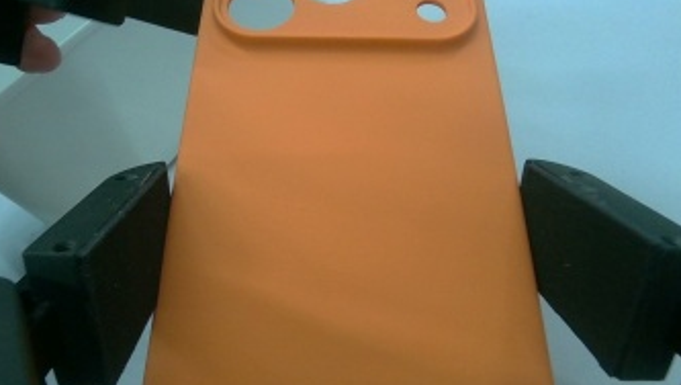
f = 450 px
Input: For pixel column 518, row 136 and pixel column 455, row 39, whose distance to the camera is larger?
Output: pixel column 518, row 136
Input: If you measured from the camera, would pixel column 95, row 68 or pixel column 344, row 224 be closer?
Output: pixel column 344, row 224
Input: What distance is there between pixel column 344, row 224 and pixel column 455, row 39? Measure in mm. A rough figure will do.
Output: 49
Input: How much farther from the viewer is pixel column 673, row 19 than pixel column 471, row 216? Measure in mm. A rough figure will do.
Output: 124
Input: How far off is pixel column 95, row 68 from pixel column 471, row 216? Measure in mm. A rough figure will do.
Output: 216
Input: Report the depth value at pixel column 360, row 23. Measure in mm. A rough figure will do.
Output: 100
